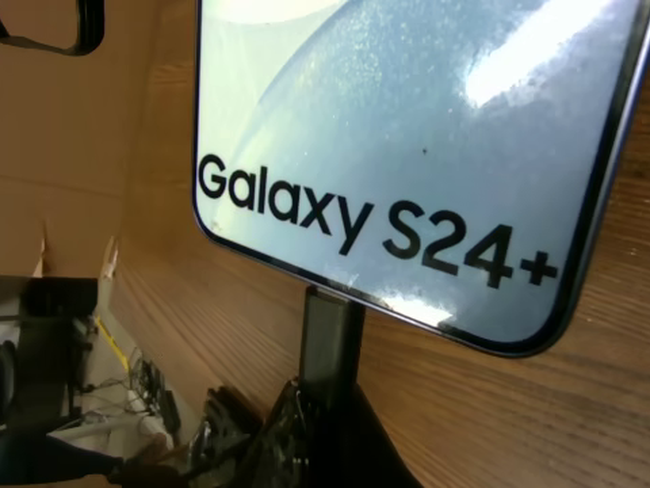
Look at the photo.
### What distance is the spot at [565, 103] from the camera at?
A: 19 millimetres
B: 63 millimetres
C: 10 millimetres
D: 35 millimetres
B

### The spot at [389, 331] is further than the spot at [569, 239] by how much?
A: 387 millimetres
B: 271 millimetres
C: 189 millimetres
D: 132 millimetres
B

### Could you tell me how far apart the spot at [569, 239] and the spot at [389, 331] really are?
A: 279 millimetres
B: 137 millimetres
A

### So how far away from us is the spot at [578, 320] in this picture?
A: 425 millimetres
B: 240 millimetres
B

### Say which is more distant from the camera: the spot at [409, 259] or the spot at [458, 419].
A: the spot at [409, 259]
B: the spot at [458, 419]
B

### distance camera the spot at [134, 466]
A: 290 millimetres
B: 517 millimetres
C: 162 millimetres
D: 91 millimetres
A

### how far is the spot at [458, 419] from the spot at [578, 320] in real life
A: 59 millimetres
B: 181 millimetres
C: 103 millimetres
D: 33 millimetres
C

### How far off is the spot at [565, 103] from the spot at [409, 259]?
A: 5 millimetres
B: 9 millimetres
C: 34 millimetres
D: 18 millimetres
C

